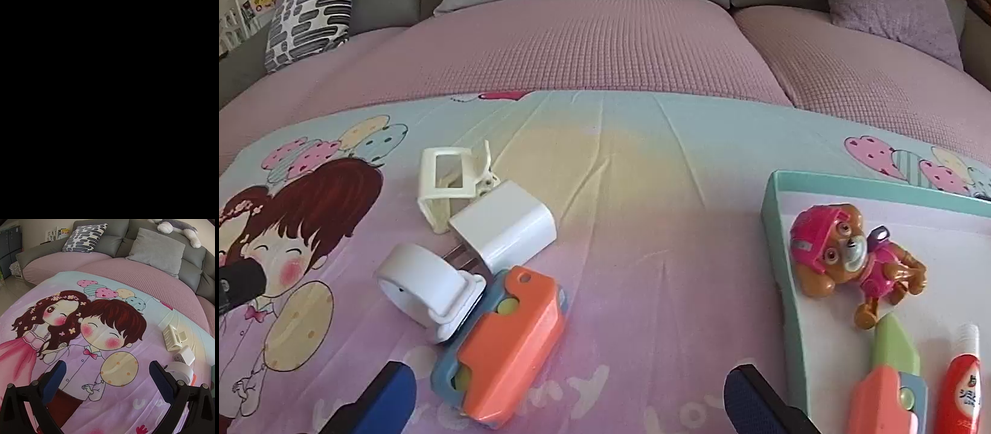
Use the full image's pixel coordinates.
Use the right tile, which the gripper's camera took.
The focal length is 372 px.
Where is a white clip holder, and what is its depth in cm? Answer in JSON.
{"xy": [447, 187], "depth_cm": 20.4}
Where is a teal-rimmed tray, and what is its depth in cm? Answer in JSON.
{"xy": [777, 241], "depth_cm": 15.6}
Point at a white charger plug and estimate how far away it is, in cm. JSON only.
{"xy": [509, 226], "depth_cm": 18.1}
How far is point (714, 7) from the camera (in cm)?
59.5
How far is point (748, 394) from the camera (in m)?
0.09
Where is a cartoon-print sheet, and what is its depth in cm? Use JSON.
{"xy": [620, 205], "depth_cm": 21.1}
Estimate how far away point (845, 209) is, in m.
0.14
